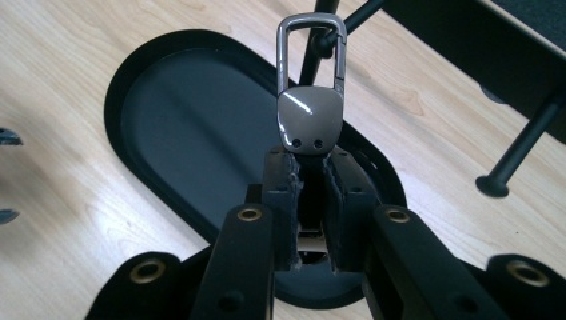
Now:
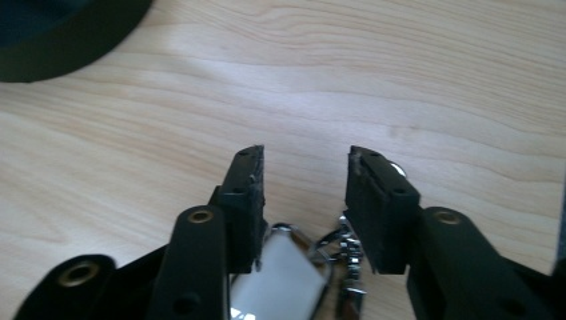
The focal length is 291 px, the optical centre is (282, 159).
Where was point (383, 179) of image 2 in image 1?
on the gripper
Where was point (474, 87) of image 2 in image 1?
out of view
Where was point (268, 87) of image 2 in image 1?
out of view
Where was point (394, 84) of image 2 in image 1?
out of view
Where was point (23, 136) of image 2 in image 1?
out of view
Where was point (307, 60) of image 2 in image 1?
out of view
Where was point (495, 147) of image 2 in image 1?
out of view
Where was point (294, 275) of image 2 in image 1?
out of view
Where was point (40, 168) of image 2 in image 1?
out of view
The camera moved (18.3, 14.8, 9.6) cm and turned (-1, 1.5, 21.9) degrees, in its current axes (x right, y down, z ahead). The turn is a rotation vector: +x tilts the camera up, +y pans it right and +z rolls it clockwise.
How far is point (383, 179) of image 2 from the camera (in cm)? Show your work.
Same point in image 1: it moves with the camera, so can't triangulate
Depth ~ 7.9 cm
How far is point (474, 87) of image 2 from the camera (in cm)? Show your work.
Same point in image 1: out of view, so can't triangulate
Depth ~ 15.6 cm
